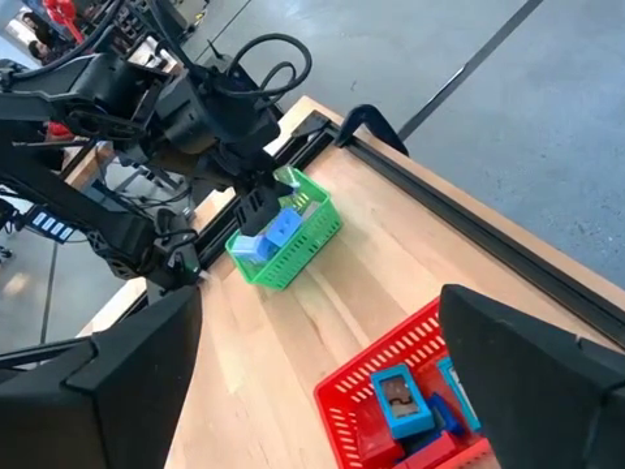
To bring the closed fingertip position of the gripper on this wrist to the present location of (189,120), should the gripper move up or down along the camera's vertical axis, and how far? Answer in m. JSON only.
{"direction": "up", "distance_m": 0.119}

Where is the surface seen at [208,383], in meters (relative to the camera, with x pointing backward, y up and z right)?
(-0.563, -0.201, -0.141)

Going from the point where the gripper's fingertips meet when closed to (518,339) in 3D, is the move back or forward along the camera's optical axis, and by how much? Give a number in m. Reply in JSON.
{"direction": "back", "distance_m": 0.031}

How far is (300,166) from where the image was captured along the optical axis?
69.0 centimetres

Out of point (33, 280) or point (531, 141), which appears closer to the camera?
point (531, 141)

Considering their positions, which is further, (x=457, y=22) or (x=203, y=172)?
(x=457, y=22)

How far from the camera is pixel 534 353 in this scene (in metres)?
0.075

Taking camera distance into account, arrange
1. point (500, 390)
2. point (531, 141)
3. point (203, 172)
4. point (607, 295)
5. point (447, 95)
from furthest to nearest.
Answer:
point (447, 95), point (531, 141), point (203, 172), point (607, 295), point (500, 390)

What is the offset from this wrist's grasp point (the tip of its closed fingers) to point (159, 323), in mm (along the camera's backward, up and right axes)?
(30, 1, -33)

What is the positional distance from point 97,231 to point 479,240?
1.684ft

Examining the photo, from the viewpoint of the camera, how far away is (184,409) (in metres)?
0.564

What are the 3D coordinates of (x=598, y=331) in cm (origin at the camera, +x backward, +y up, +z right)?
(-33.0, -7.3, 21.5)

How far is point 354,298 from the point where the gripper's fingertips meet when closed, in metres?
0.390

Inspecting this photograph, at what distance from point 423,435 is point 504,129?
148.0 centimetres

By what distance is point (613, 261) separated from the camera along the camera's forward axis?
113.5 cm

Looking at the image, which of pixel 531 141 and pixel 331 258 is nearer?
pixel 331 258

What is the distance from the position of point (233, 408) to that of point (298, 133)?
444mm

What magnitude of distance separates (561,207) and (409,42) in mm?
1387

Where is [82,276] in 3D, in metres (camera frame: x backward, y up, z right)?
(-3.388, -0.352, -1.915)

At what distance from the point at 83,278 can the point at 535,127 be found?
3.315 metres

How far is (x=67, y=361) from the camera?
0.064 metres

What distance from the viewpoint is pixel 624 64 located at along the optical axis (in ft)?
4.686

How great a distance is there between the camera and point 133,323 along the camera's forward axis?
7.9 centimetres

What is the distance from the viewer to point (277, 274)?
547 millimetres

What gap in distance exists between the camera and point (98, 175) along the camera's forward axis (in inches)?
68.26

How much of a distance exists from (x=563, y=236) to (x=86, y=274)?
11.013 ft

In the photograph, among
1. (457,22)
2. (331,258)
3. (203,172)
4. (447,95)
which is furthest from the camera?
(457,22)
